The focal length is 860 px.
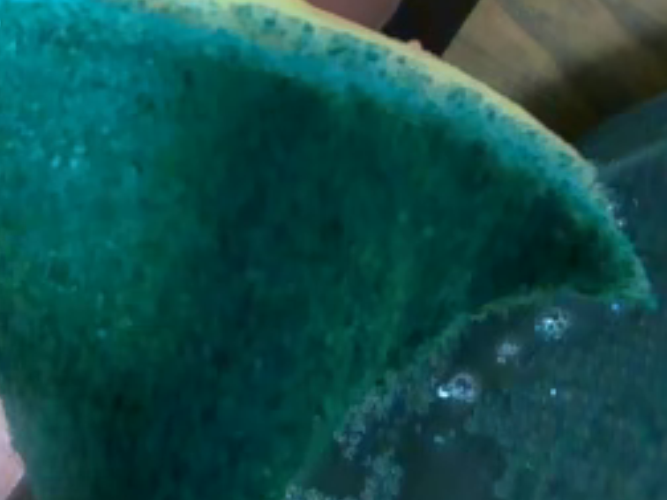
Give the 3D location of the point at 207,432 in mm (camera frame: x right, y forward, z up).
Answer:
(-9, 62, -13)

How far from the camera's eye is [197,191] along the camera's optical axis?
0.188ft

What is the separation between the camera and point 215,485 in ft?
0.206

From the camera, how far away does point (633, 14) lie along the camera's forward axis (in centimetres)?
23.2

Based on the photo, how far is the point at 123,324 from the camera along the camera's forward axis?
59mm

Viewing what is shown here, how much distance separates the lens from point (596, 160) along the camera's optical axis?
0.749 ft

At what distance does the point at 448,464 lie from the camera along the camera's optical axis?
246 millimetres

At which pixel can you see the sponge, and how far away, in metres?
(186,220), 0.058 metres

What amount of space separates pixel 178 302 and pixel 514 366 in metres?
0.192

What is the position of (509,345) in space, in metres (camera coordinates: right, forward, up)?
(0.043, 0.240, -0.024)

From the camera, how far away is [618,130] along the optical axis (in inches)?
9.02

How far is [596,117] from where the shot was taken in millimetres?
236
